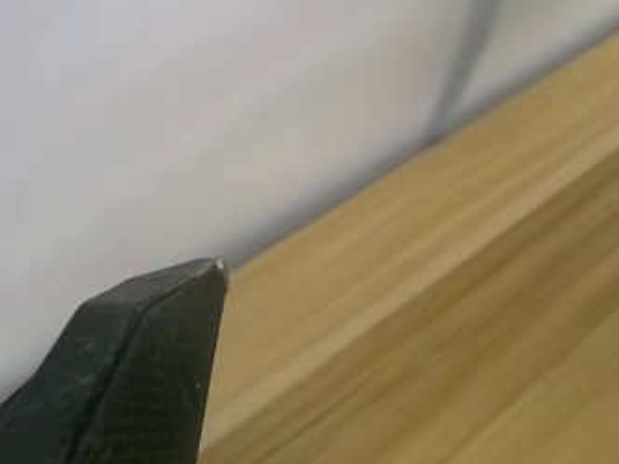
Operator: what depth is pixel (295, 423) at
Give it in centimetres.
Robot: Approx. 28.3 centimetres.
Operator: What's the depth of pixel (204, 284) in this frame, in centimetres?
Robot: Approx. 9.5 centimetres.
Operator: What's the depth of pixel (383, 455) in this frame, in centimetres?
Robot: Approx. 27.5 centimetres.
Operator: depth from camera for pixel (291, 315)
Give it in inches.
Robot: Approx. 12.2 inches.
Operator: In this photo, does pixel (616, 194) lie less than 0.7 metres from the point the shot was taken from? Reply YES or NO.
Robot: YES.
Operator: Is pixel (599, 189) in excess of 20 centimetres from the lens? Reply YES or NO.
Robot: YES.
